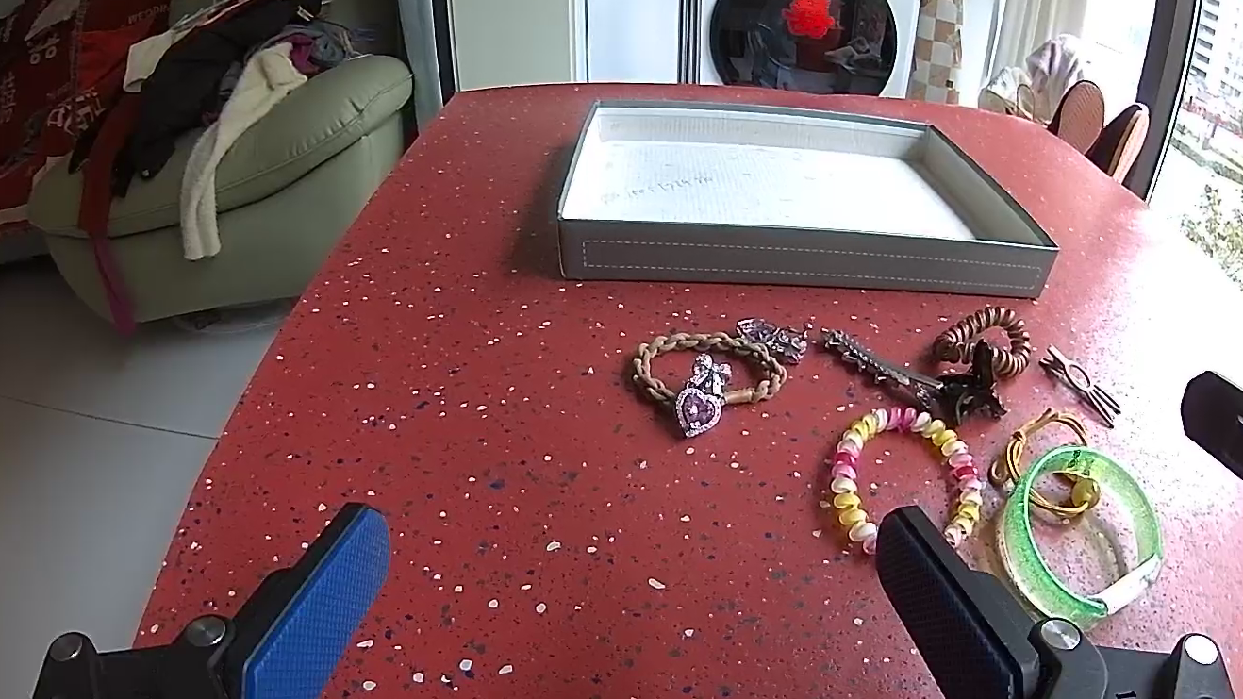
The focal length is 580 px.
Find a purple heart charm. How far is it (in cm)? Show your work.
Location: (703, 371)
Edges: (683, 435), (720, 363)
Span in the image = √((720 − 683)² + (435 − 363)²) = 81 px
Physical span ≈ 3.3 cm
Depth = focal length × physical span ÷ span in the image = 580 × 3.3 ÷ 81 = 23.6 cm
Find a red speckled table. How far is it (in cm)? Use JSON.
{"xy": [530, 640], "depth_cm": 15.9}
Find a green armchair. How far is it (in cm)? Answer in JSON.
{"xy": [247, 168], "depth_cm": 85.6}
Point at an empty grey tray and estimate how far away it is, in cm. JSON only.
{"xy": [802, 259], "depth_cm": 28.8}
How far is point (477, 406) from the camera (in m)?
0.237
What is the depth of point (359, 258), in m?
0.331
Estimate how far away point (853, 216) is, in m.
0.356
